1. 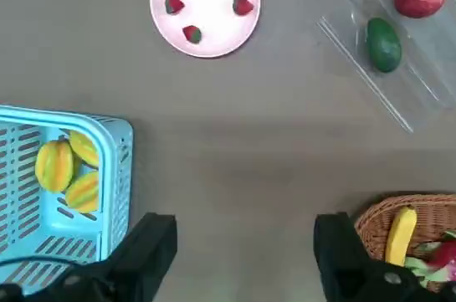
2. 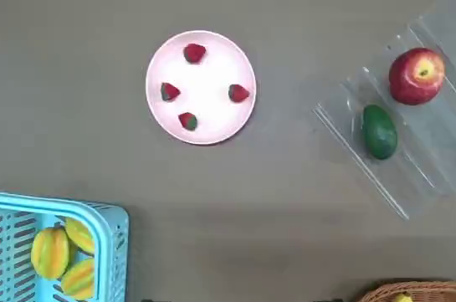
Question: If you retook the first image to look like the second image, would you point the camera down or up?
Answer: up

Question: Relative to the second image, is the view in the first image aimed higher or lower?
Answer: lower

